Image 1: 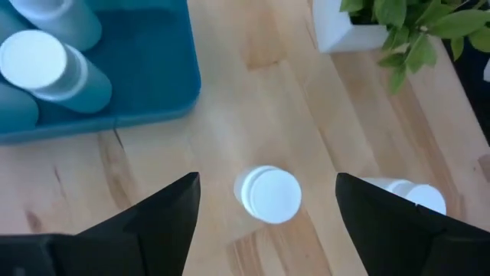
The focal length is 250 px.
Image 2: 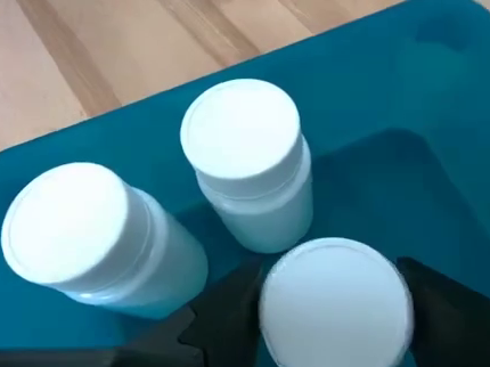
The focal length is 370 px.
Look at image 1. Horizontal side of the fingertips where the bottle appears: left
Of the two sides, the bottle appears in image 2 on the left.
